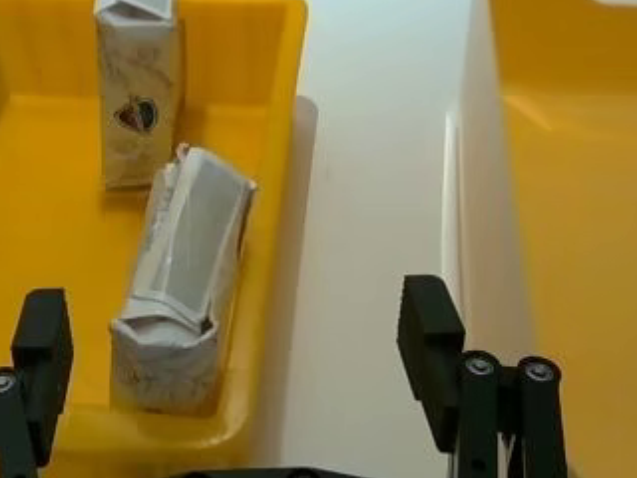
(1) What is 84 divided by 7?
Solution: 84 divided by 7 is 12.
(2) how far away is the spot at column 251, row 14 from the camera in this shot
No need to be exact. Use a full sentence.
Solution: Relative to the camera, the spot at column 251, row 14 sits at a depth of 38 cm.
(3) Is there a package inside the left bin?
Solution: Yes, there is.
(4) Estimate how far from the lens the spot at column 186, row 273 is. No need to be exact. Use a full sentence.
Solution: The distance from the camera to the spot at column 186, row 273 is 19 cm.
(5) Depth to the spot at column 219, row 212, please. No need to be exact. Use a full sentence.
Solution: The range from the camera to the spot at column 219, row 212 is 21 cm.
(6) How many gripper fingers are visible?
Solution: Two fingers.
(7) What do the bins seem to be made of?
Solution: They seem to be made of plastic.
(8) I'm checking: the spot at column 229, row 128 further than 30 cm from the camera?
Solution: Yes
